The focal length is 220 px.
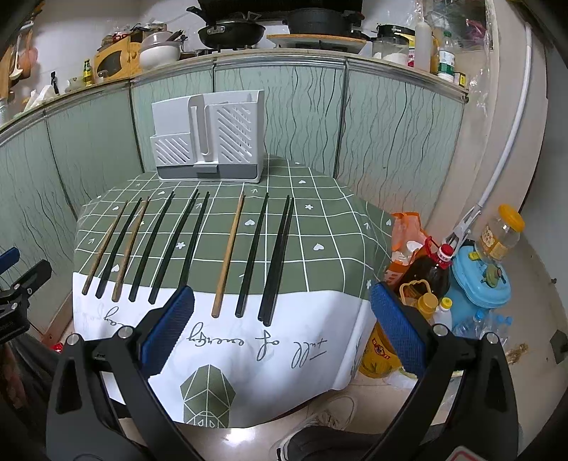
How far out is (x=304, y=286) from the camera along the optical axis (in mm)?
245

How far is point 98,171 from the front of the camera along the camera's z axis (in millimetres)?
642

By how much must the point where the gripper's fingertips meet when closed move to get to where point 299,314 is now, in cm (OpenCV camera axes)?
(1.8, 5.6, 8.7)

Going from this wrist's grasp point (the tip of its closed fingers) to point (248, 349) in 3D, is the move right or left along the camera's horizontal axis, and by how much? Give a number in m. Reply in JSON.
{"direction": "left", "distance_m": 0.032}

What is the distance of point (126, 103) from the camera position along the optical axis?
2.231 feet

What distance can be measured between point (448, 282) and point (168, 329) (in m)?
0.68

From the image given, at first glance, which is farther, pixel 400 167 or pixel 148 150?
pixel 148 150

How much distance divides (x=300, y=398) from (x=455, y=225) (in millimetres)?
725

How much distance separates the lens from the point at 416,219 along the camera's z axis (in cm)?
68.1

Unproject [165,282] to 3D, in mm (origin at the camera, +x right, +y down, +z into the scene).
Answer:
(-143, 68, 236)

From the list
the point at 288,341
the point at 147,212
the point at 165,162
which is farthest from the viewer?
the point at 165,162

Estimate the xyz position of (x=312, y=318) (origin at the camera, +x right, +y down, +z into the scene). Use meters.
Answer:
(0.033, 0.097, 0.214)

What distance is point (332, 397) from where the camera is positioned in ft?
1.53

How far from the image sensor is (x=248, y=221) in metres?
0.34

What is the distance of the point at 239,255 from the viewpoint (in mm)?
280

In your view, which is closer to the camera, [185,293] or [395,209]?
[185,293]

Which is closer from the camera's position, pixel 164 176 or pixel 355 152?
pixel 164 176

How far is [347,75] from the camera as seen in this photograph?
527 mm

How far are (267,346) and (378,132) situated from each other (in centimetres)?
68.9

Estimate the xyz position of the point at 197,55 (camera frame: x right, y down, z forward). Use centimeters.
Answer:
(-45.2, -92.1, 84.0)

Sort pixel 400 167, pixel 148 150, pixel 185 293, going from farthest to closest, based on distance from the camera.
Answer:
pixel 148 150
pixel 400 167
pixel 185 293

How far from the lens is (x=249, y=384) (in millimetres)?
156

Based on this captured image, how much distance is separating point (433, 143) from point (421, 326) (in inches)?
30.36

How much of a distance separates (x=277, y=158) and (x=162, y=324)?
0.53 m

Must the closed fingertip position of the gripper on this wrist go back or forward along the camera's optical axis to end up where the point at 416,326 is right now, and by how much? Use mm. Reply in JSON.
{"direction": "back", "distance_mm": 60}

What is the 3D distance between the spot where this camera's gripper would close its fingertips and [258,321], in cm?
10.0

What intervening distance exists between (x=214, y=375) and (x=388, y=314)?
15.4cm
